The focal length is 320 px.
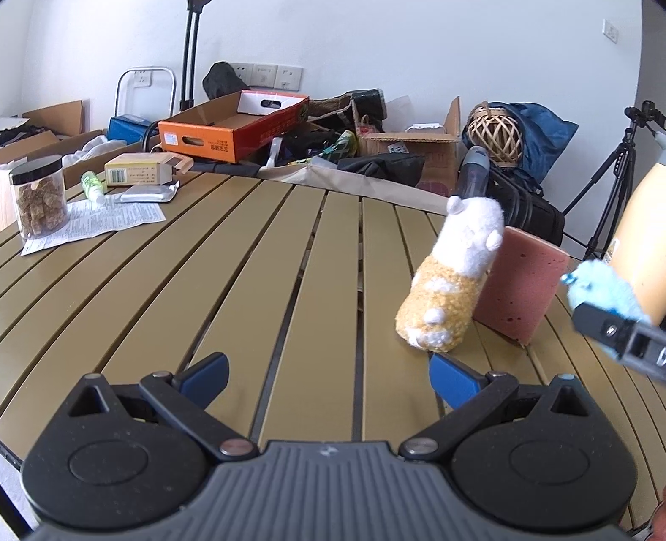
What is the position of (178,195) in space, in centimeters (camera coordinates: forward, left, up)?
(43.9, 23.9, 11.7)

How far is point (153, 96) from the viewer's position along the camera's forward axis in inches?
37.20

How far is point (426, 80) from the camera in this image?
2.922 feet

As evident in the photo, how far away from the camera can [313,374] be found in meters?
0.209

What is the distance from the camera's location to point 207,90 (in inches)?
34.29

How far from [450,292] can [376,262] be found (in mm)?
142

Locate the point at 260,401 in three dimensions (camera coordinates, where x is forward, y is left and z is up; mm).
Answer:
(184, 46, -82)

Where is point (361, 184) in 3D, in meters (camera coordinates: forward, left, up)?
(0.571, -0.053, 0.160)

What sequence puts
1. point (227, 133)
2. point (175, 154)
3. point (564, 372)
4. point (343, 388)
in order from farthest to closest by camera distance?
1. point (227, 133)
2. point (175, 154)
3. point (564, 372)
4. point (343, 388)

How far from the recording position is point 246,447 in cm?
5.8

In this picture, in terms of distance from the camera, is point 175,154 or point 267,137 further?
point 267,137

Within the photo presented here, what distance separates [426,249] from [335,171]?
0.836ft

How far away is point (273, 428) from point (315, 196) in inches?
15.97

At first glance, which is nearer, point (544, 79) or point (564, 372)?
point (564, 372)

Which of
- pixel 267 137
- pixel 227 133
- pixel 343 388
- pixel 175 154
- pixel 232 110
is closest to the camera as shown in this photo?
pixel 343 388

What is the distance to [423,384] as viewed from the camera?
21.6 cm

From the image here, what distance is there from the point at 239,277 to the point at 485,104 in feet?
3.150

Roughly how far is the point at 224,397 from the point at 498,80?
119.5 centimetres

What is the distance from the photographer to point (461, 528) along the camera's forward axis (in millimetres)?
35

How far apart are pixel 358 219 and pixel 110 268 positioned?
33.9cm

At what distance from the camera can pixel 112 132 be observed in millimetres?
873

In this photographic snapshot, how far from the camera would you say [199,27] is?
2.665 ft

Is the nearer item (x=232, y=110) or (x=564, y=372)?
(x=564, y=372)
